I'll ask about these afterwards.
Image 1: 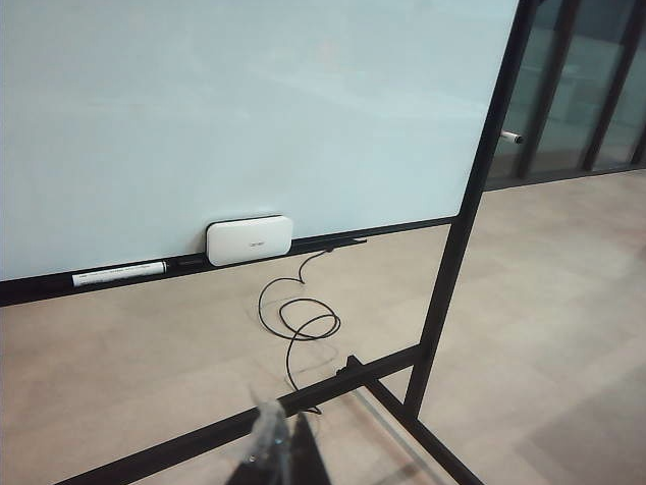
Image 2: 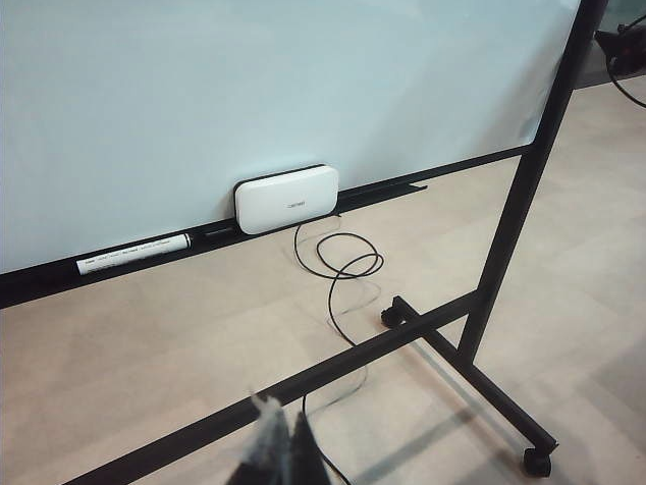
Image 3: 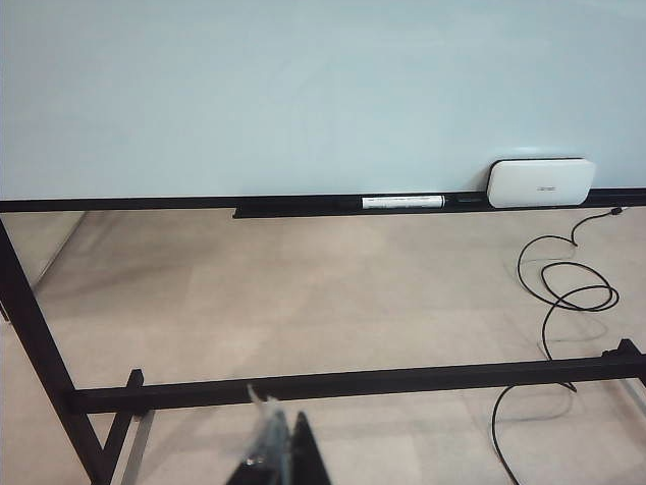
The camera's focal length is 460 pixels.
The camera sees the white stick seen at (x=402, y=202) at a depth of 0.60 m.
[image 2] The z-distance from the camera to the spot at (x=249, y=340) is 1.29 m.
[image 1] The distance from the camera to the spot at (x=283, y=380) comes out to 1.42 m.
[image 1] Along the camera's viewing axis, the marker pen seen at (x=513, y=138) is 0.91 m out.
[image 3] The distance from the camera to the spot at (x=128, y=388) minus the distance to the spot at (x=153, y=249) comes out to -0.95 m.
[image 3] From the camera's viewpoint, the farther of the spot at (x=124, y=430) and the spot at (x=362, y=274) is the spot at (x=362, y=274).
